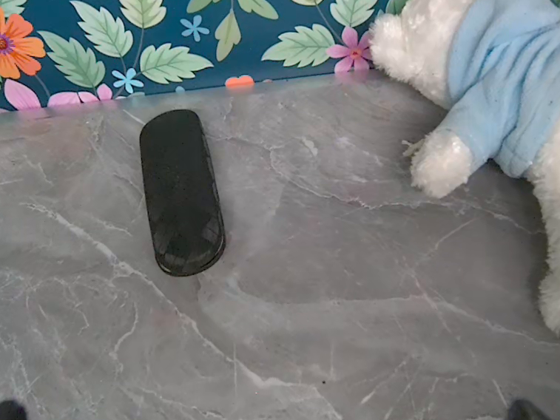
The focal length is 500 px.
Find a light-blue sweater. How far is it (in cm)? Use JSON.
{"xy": [520, 59], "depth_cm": 36.0}
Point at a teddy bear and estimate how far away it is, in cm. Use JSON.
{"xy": [544, 99], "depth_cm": 34.3}
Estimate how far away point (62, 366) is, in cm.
36.6
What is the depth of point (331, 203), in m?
0.429
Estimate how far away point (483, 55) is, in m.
0.375
